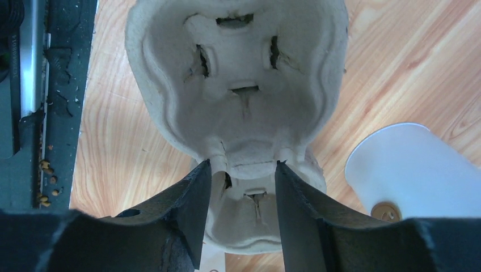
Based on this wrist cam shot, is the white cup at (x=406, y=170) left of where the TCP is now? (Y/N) N.
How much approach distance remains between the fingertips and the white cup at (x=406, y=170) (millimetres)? 36
